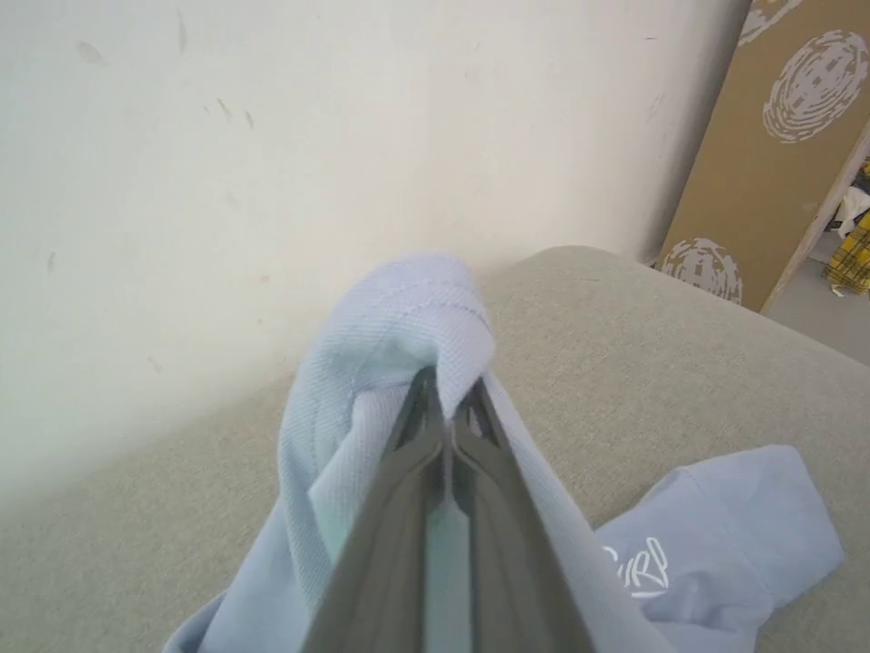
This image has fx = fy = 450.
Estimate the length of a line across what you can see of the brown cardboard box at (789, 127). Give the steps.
Physical span ≈ 26.9 cm
Edges: (721, 90), (858, 164)
Span in pixels = √((858 - 721)² + (164 - 90)²) = 156 px
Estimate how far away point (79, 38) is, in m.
0.283
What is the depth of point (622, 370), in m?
0.403
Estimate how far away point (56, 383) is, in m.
0.384
